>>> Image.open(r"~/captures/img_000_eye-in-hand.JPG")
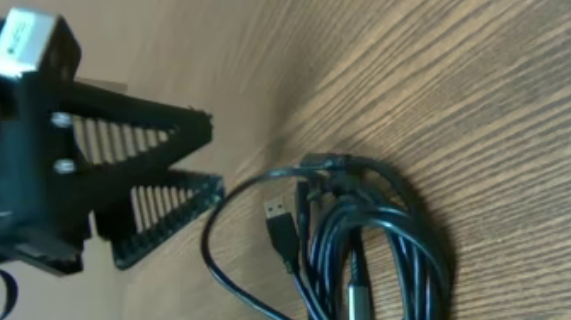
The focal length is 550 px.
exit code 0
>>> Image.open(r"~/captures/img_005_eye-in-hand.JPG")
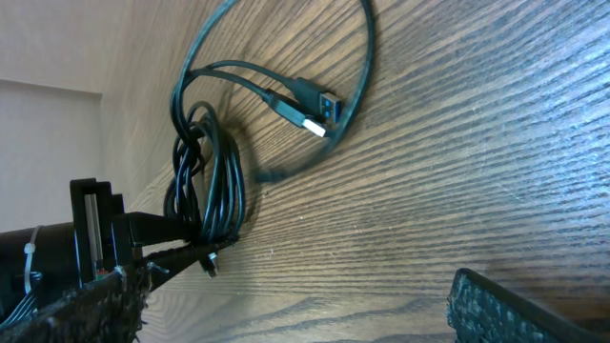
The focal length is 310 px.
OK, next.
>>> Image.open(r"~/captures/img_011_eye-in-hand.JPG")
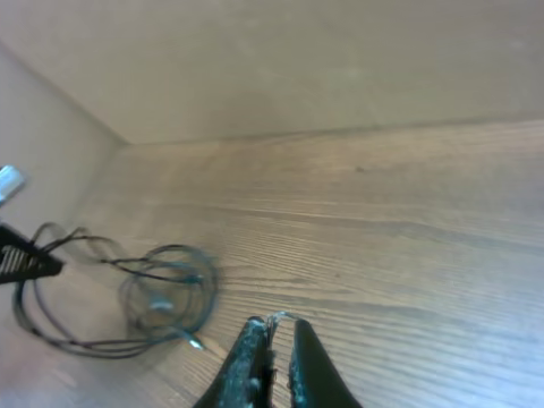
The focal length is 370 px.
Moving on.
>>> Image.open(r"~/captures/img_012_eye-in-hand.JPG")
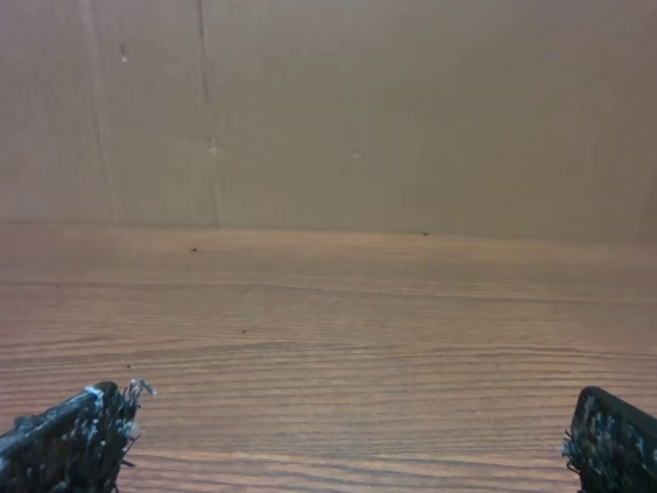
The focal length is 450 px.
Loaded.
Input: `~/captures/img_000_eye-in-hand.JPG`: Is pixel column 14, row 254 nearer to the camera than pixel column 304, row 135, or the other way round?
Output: Pixel column 14, row 254.
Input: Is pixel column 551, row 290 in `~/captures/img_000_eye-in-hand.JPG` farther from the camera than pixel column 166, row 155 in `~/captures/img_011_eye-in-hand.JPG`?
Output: No.
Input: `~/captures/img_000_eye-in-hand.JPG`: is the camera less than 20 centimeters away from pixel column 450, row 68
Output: No.
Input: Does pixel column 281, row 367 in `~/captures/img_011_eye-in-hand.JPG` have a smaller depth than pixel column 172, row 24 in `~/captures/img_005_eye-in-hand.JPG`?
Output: No.
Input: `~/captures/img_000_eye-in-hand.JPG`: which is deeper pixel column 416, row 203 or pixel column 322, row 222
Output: Pixel column 322, row 222.
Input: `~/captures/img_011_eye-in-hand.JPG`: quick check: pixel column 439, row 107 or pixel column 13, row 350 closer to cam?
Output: Pixel column 439, row 107.
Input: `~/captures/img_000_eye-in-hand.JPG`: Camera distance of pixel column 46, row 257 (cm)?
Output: 29.1 centimeters.
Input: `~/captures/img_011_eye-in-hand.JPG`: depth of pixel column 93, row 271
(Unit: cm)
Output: 83.5 centimeters.
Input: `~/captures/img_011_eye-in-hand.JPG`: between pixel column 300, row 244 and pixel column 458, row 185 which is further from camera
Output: Pixel column 300, row 244.
